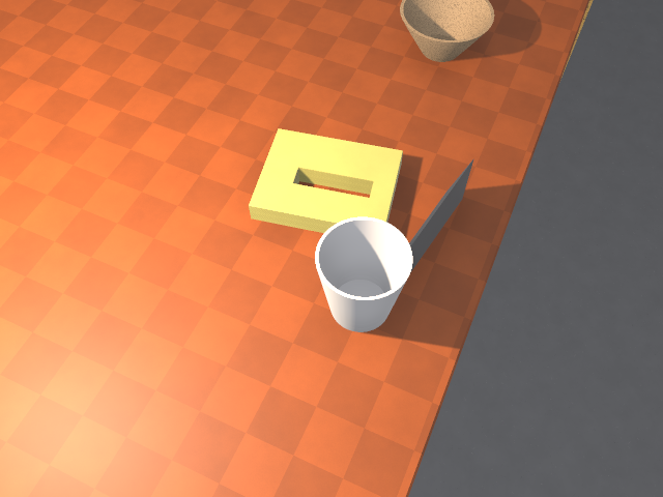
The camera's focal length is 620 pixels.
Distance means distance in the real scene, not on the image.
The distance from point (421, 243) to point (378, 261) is 4.4 cm.
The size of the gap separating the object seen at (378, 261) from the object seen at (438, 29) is 28.0 cm.
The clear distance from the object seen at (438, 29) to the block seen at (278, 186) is 14.5 cm.
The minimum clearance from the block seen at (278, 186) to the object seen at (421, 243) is 2.1 cm.
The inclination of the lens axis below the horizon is 58°.
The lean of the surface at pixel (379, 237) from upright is 8°.
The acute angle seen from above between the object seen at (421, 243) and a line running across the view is 56°.
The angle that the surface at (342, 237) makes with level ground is 82°.
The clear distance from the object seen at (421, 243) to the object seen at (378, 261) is 1.2 cm.
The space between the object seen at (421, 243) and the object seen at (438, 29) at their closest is 17.5 cm.
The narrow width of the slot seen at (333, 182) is 2.2 cm.
